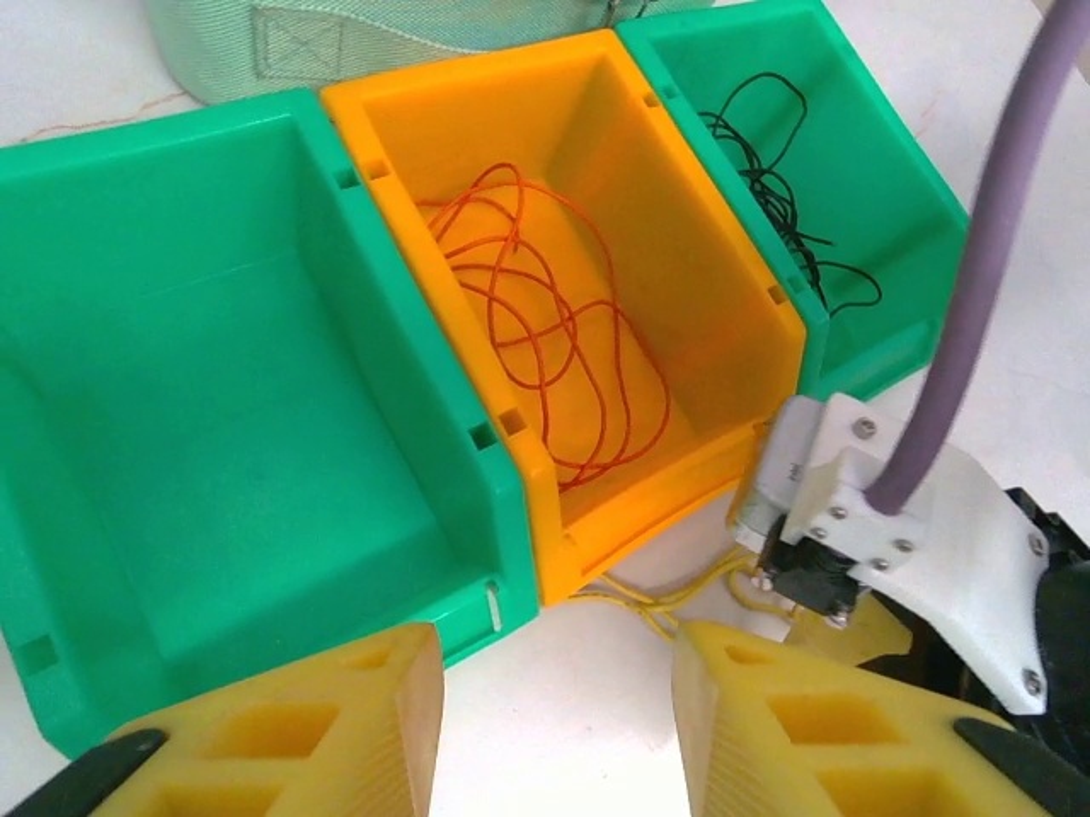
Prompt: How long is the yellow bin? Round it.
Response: Approximately 7 in

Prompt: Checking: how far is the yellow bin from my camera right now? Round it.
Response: Approximately 11 in

